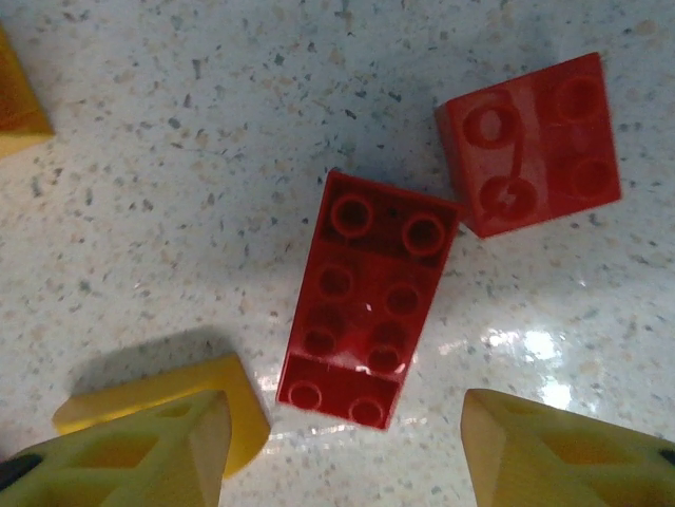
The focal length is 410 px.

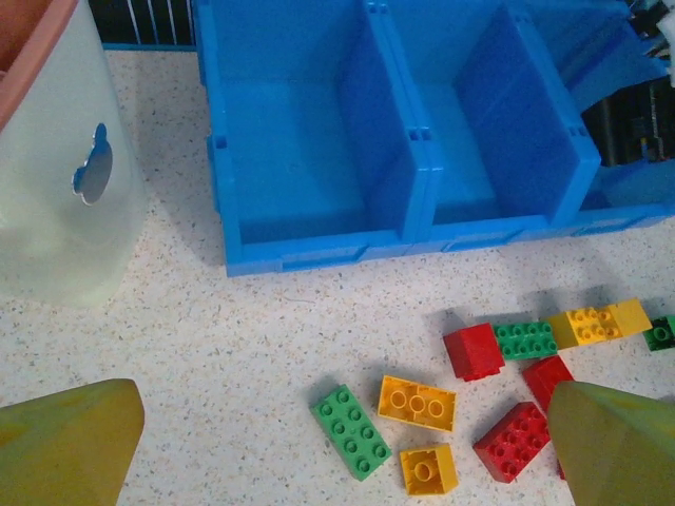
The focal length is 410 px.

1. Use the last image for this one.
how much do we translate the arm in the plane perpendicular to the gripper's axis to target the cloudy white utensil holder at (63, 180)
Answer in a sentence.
The offset is 14.3 cm to the left and 1.2 cm up.
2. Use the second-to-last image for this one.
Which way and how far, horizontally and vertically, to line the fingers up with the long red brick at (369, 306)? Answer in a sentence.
That's 0.6 cm to the right and 1.8 cm up.
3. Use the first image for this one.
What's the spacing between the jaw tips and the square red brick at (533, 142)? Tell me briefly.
Estimated at 7.1 cm.
